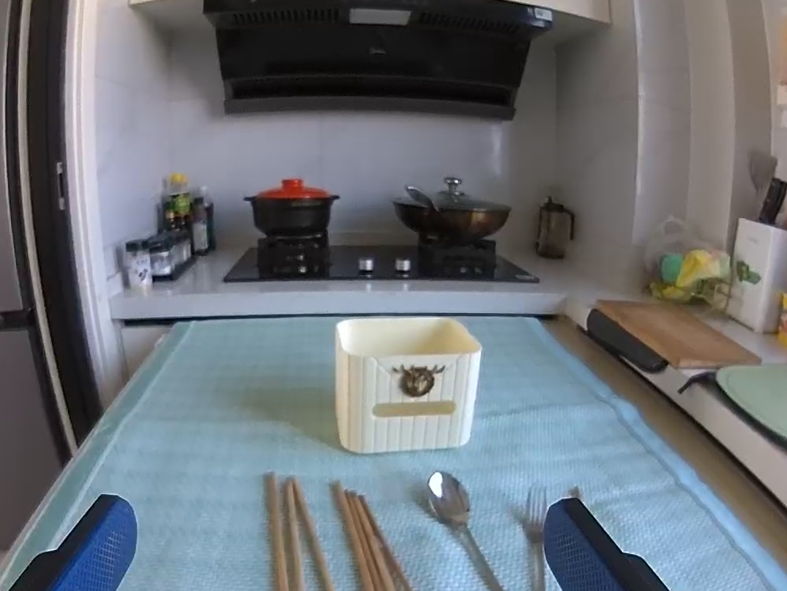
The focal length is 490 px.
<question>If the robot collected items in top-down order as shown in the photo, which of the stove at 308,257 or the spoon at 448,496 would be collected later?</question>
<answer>the spoon</answer>
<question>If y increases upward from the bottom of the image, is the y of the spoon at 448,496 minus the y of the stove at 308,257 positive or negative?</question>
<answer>negative</answer>
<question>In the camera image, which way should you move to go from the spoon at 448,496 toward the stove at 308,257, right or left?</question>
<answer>left</answer>
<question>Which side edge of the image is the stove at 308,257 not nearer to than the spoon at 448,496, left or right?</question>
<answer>right</answer>
